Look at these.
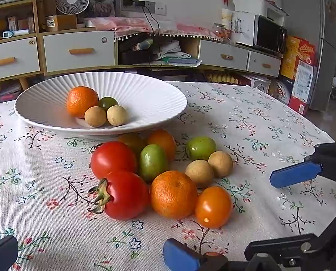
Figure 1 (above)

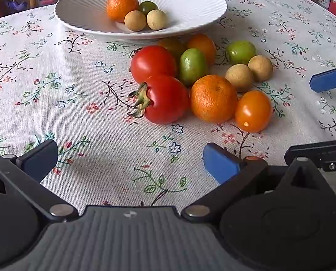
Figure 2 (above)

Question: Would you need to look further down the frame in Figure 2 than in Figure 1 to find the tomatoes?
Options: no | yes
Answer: no

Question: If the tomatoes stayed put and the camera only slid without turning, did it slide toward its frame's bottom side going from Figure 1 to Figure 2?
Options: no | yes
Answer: yes

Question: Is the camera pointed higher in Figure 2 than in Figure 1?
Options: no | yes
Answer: no

